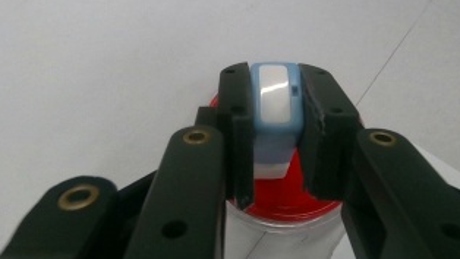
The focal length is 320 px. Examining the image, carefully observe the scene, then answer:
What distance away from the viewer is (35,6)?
19.4 centimetres

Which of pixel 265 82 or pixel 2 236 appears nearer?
pixel 265 82

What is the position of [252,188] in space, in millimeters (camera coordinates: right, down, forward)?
(7, 17, 93)

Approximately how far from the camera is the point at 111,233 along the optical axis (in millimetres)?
62

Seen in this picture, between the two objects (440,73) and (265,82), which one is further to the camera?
(440,73)

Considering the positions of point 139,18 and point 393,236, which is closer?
point 393,236

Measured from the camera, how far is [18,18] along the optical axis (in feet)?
0.62

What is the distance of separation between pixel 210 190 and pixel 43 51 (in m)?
0.16

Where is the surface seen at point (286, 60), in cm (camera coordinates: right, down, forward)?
(3.2, -3.9, 17.7)

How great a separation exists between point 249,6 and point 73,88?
4.40 inches

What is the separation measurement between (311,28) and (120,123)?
0.12 m

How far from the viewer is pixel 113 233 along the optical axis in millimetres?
64

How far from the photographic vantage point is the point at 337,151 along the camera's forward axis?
0.09 m

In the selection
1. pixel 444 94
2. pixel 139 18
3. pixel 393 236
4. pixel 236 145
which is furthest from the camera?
pixel 139 18

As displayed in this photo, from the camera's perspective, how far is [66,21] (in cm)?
18.9

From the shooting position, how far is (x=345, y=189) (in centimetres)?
8.8

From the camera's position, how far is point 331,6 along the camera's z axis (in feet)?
0.64

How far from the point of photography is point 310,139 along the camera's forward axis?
93 millimetres

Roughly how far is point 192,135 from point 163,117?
0.275 feet

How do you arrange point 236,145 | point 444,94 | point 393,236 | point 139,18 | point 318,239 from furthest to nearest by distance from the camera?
point 139,18
point 444,94
point 318,239
point 236,145
point 393,236

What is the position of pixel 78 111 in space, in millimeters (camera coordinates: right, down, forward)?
(-76, -9, 163)

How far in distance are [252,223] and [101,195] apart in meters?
0.08

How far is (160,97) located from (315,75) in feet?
0.30
